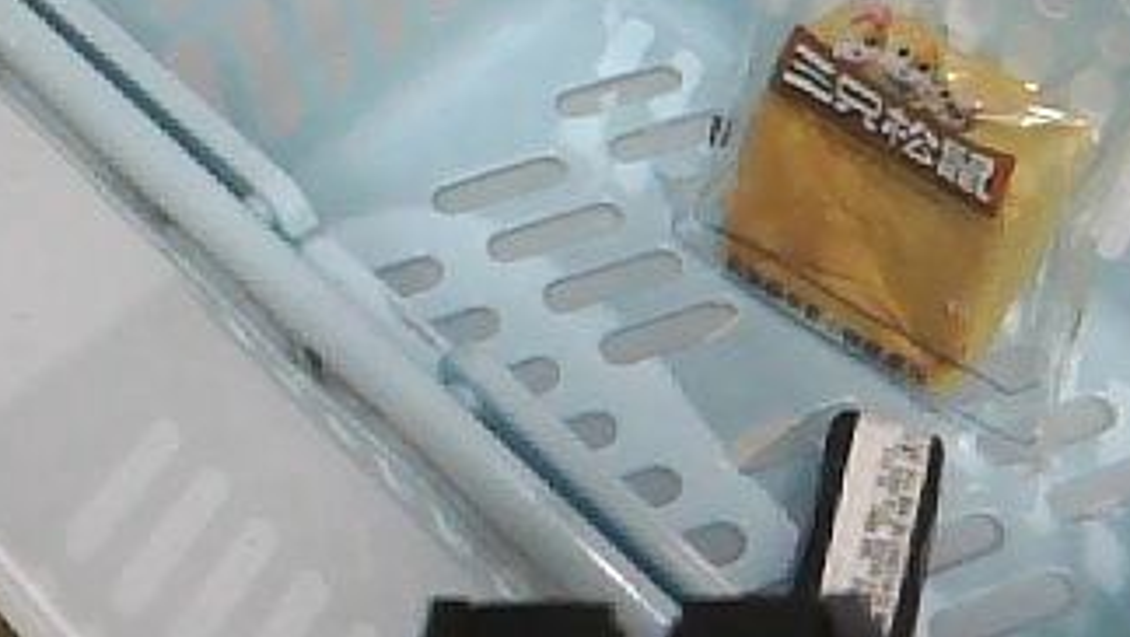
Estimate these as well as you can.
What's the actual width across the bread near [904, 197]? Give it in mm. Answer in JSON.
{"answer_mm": 78}
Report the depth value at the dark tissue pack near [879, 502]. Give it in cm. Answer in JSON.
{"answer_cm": 37.1}
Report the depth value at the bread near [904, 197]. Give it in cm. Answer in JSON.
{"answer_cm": 40.6}
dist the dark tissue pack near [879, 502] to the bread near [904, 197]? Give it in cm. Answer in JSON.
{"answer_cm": 7.6}
